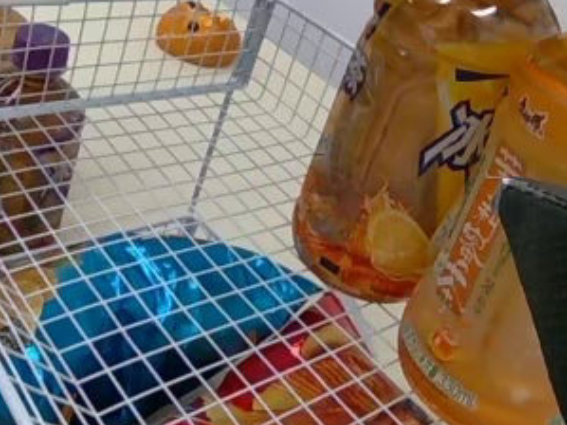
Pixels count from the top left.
**Distance of the point at 495,114 relative to the point at 234,281, in cm? Reply in plain English.**
roughly 16.8 cm

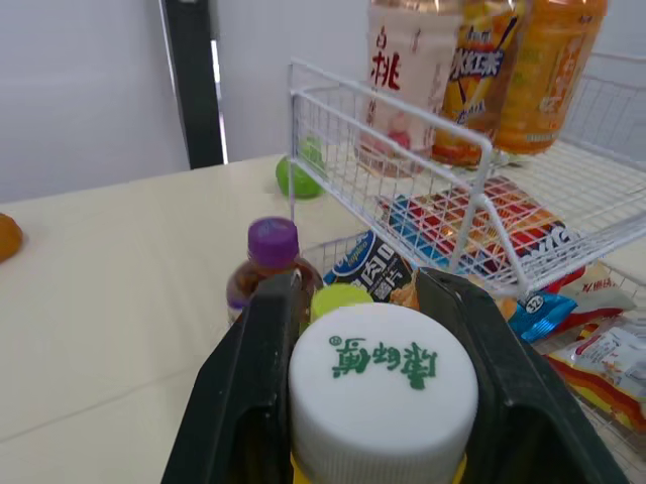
**Distance of the point at 248,90 relative to the point at 577,361, in cm? Reply in plain English.**
roughly 70.7 cm

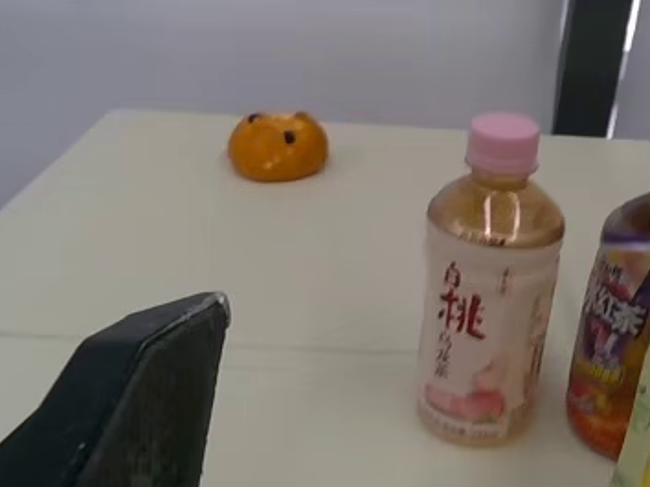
**Distance of the point at 649,226 relative to the point at 423,438, in cm? Reply in plain English.**
roughly 14.7 cm

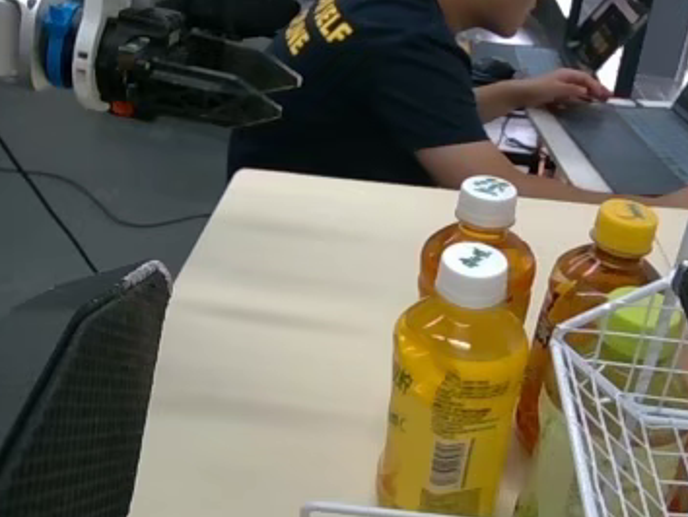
**Distance of the point at 189,504 relative to the point at 585,389, in cm? Reply in plain English.**
roughly 24.1 cm

